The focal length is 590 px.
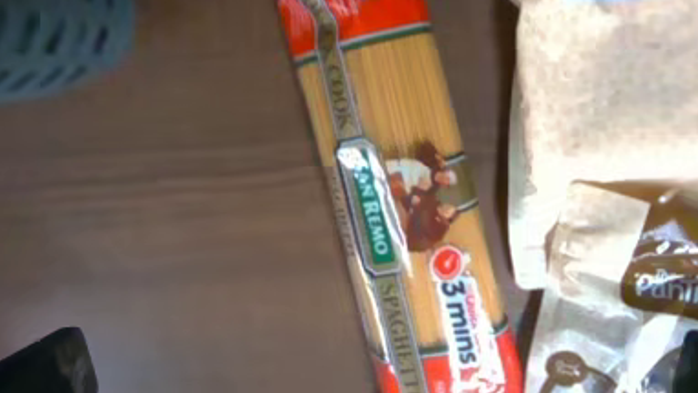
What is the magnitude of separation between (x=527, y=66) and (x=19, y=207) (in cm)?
34.1

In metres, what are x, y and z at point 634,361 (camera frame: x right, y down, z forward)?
(0.161, 0.092, 0.332)

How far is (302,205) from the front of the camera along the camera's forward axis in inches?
14.97

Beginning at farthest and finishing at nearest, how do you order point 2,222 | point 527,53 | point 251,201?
point 2,222 > point 251,201 > point 527,53

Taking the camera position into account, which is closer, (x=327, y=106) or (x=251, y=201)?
(x=327, y=106)

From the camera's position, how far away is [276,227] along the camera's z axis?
1.265 feet

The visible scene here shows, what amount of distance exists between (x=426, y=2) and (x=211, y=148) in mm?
163

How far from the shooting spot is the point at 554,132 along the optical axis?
325mm

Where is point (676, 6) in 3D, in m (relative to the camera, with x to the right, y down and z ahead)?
(0.182, -0.105, 0.309)

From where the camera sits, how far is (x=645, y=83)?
317 millimetres

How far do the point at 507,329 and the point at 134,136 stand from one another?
0.26 meters

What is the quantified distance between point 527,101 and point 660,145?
77 millimetres

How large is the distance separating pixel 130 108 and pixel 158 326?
0.14 meters

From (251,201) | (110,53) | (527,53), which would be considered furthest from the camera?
(251,201)

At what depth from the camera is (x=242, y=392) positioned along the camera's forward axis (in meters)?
0.41

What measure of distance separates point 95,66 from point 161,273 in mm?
139

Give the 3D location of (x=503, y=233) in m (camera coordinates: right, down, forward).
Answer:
(0.096, 0.022, 0.364)

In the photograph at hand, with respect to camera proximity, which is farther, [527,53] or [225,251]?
[225,251]

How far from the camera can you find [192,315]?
0.41 meters

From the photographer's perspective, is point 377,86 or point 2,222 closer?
point 377,86

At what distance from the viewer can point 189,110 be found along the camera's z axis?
0.38 meters

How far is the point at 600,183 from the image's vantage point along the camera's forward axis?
1.067ft

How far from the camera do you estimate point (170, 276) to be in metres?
0.40
